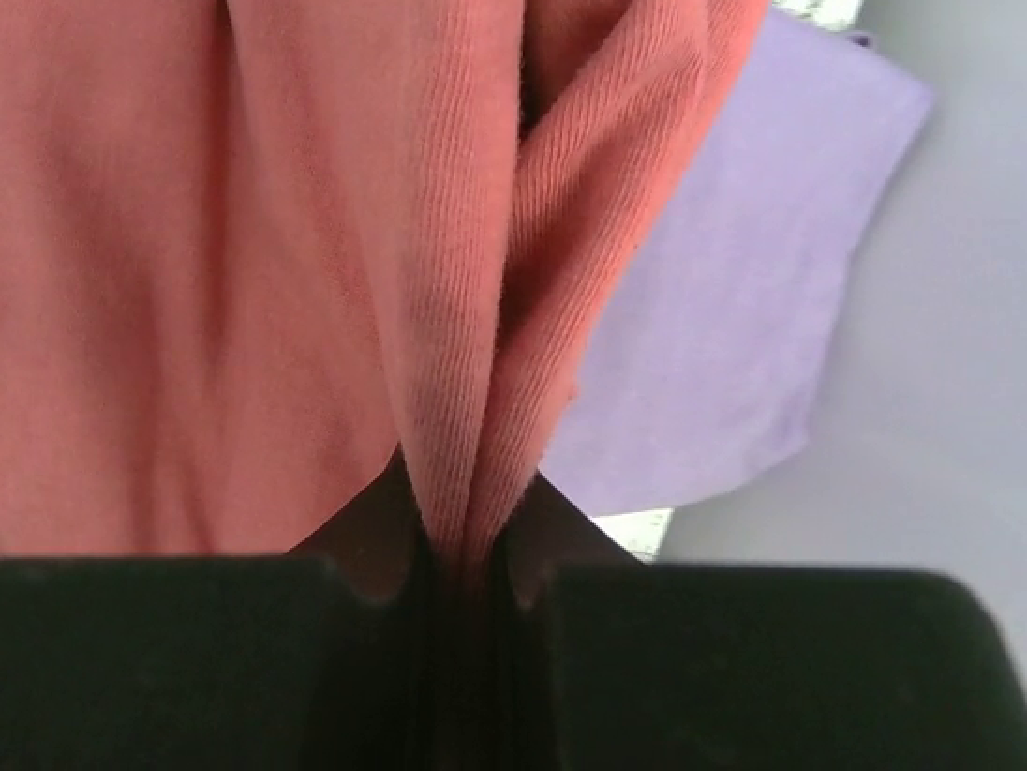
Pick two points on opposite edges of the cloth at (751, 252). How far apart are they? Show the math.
Physical span: about 21.2 cm
Endpoints: (652, 507), (837, 35)
Span in the image = sqrt((837 - 652)^2 + (507 - 35)^2) = 507 px
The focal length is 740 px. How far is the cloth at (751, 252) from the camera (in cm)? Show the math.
Depth = focal length * physical span / span in the image = 740 * 21.2 / 507 = 30.9 cm
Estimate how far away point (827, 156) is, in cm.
31.2
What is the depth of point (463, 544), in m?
0.089
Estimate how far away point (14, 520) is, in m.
0.165
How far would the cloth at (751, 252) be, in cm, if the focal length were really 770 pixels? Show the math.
Depth = focal length * physical span / span in the image = 770 * 21.2 / 507 = 32.2 cm
